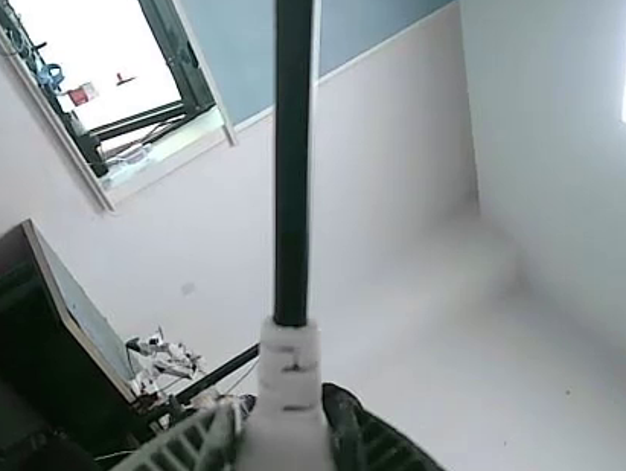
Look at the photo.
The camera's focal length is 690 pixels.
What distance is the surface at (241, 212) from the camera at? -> 2547 millimetres
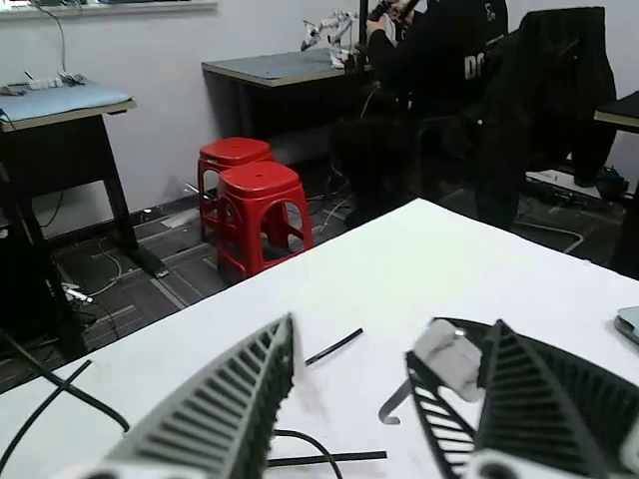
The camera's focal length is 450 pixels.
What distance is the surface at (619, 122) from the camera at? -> 890 millimetres
